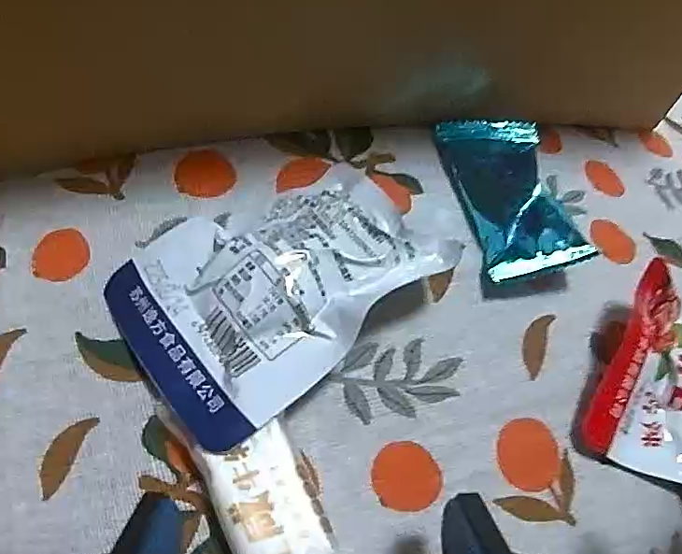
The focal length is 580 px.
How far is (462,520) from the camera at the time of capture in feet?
0.332

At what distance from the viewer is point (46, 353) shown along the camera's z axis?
0.472ft

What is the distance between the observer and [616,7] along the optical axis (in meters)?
0.168

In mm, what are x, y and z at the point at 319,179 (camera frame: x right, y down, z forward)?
(-6, -30, 173)

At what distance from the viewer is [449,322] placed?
17.0cm

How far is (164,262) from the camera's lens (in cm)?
15.6

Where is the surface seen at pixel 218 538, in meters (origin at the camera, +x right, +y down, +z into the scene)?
(-0.030, 0.063, 0.127)

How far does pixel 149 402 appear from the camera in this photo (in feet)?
0.466

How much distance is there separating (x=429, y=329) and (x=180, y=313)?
0.072m

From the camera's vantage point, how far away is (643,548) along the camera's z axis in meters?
0.142

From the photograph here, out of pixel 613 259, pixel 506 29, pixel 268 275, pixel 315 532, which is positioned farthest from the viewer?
pixel 613 259

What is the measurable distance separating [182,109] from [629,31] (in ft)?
0.526

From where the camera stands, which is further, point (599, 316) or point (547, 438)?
point (599, 316)

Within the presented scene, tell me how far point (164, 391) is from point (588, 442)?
12.1 cm

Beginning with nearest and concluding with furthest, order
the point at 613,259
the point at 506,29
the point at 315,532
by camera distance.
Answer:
the point at 315,532 → the point at 506,29 → the point at 613,259

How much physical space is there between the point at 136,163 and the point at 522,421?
0.484 feet

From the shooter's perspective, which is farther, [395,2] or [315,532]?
[395,2]

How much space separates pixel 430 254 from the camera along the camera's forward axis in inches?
6.39

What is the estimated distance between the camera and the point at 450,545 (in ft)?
0.350

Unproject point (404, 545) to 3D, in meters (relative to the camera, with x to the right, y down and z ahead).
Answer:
(0.017, 0.067, 0.134)

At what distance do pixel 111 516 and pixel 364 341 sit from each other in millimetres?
84

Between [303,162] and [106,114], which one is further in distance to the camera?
[303,162]

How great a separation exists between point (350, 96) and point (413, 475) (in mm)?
122
